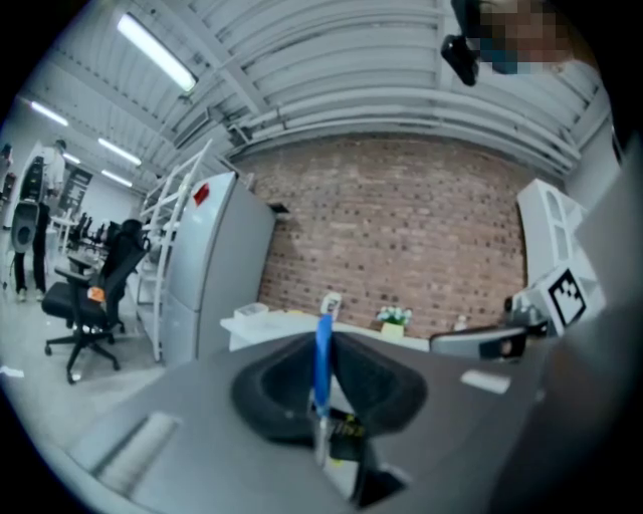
Which is nearer to us in this shot, the blue handles @ column 324, row 351 or the spot at pixel column 310, row 213?
Answer:
the blue handles @ column 324, row 351
how far is it the blue handles @ column 324, row 351 to the spot at pixel column 310, row 213
Answer in m.
Answer:
1.217 meters
Calculate the distance from the spot at pixel column 415, row 305 to the spot at pixel column 442, row 311. Answer in m.
Answer:
0.191 meters
the depth at the spot at pixel column 386, row 257? Answer in m.
Answer:
0.976 meters
Please determine how far apart the spot at pixel column 345, row 297 and the spot at pixel column 206, row 206 are. Answer in m.
Answer:
1.077 meters
What's the z-distance of the spot at pixel column 442, row 311 from the camera? Answer in m.
Answer:
0.791 meters
